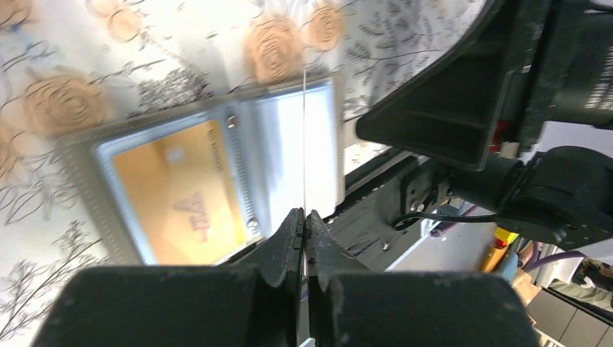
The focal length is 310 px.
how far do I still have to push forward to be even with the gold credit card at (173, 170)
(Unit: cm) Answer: 2.9cm
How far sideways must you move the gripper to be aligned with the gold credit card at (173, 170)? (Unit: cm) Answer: left 7.1cm
